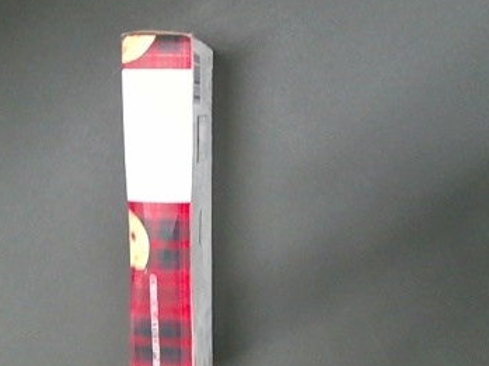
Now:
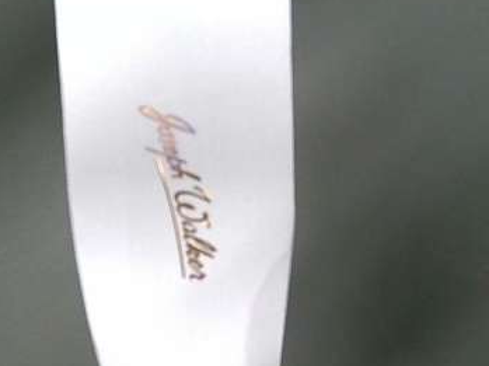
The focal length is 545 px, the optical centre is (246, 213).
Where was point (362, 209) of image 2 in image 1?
[347, 202]
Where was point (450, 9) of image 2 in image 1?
out of view
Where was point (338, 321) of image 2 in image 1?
[311, 326]
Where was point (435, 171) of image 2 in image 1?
[436, 164]
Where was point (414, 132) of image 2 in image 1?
[414, 116]
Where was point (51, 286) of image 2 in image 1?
[0, 263]
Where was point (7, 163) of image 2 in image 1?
out of view
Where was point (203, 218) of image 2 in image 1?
out of view
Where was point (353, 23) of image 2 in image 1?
out of view
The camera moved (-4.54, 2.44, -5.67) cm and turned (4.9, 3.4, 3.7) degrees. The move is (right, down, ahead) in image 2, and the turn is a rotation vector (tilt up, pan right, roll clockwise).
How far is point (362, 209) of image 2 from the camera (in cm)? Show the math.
In image 1: (347, 202)
Lens distortion: small
Without the rotation = (347, 202) rotated by (-4.9, -3.4, -3.7) degrees = (315, 243)
Disparity in x = 315 − 362 = -47 px
Pixels from centre = 315 − 246 = 69 px
Depth = (focal length × move right − pixels from centre × move ahead) / disparity = (545 × (-4.54) − 69 × (-5.67)) / (-47) = (-2474.3 − (-391.23)) / (-47) = -2083.07 / (-47) = 44.3 cm
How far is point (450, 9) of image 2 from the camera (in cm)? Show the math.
In image 1: out of view, so can't triangulate
Depth ≈ 41.7 cm
